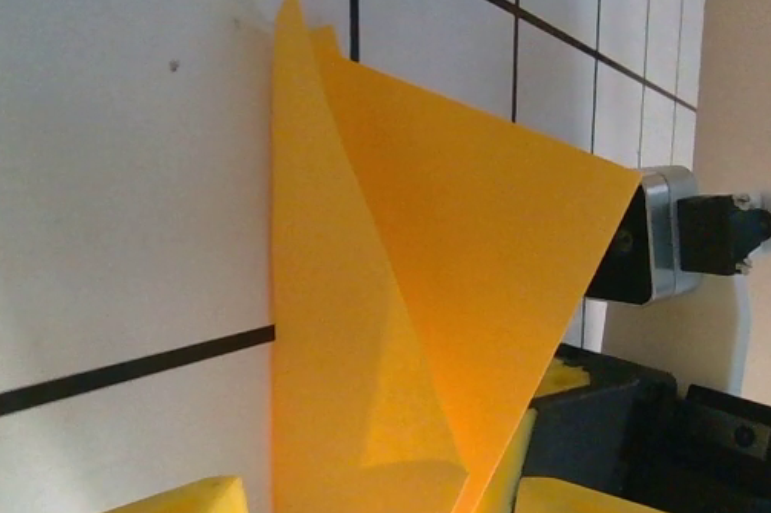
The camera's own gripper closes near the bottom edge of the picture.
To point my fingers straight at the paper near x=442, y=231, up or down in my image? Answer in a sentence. That's a move up.
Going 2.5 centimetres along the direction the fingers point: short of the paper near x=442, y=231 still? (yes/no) yes
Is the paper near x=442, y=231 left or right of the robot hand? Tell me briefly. Right, judging by the image.
